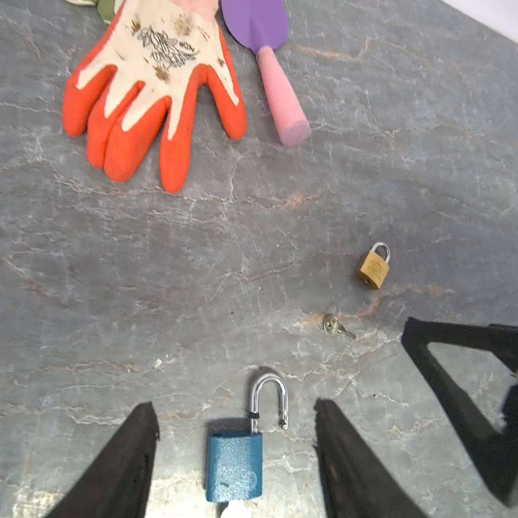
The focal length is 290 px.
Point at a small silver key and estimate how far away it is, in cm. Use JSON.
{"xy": [333, 326], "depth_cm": 24.8}
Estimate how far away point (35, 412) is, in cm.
17.8
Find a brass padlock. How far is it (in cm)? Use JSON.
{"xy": [373, 270], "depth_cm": 26.1}
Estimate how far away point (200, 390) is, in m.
0.21
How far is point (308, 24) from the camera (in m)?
0.33
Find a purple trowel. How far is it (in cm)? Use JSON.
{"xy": [255, 18], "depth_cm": 29.5}
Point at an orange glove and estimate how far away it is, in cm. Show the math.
Position in the image: (160, 52)
Edge pixels: (64, 96), (241, 96)
Apparent size = 241 - 64 = 177 px
True size ≈ 13.9 cm
Distance = focal length × true size / apparent size = 290 × 13.9 / 177 = 22.8 cm
